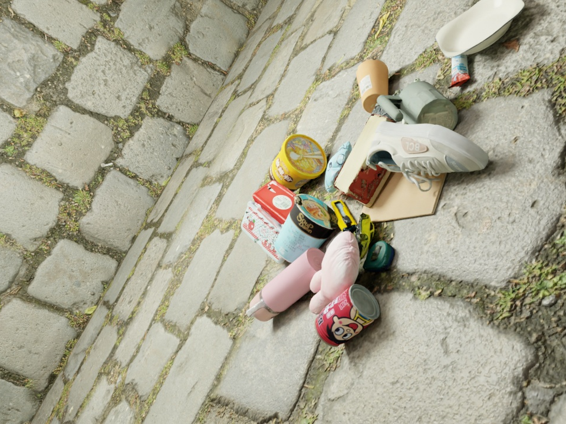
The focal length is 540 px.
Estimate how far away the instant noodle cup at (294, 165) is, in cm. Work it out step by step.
Opposite edges: (313, 139), (287, 187)
Physical span: about 13.7 cm
Span in pixels = sqrt((313 - 287)^2 + (187 - 139)^2) = 55 px
Distance from the camera = focal length * physical span / span in pixels = 540 * 13.7 / 55 = 134.5 cm
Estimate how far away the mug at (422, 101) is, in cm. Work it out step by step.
Opposite edges: (377, 98), (457, 109)
Physical span: about 14.8 cm
Span in pixels = sqrt((457 - 377)^2 + (109 - 98)^2) = 81 px
Distance from the camera = focal length * physical span / span in pixels = 540 * 14.8 / 81 = 98.7 cm
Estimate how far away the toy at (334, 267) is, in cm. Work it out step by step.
Opposite edges: (353, 233), (315, 314)
Physical span: about 15.7 cm
Span in pixels = sqrt((353 - 315)^2 + (314 - 233)^2) = 89 px
Distance from the camera = focal length * physical span / span in pixels = 540 * 15.7 / 89 = 95.3 cm
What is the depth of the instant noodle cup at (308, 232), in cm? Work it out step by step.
Opposite edges: (319, 199), (290, 262)
Physical span: about 14.5 cm
Span in pixels = sqrt((319 - 290)^2 + (262 - 199)^2) = 69 px
Distance from the camera = focal length * physical span / span in pixels = 540 * 14.5 / 69 = 113.5 cm
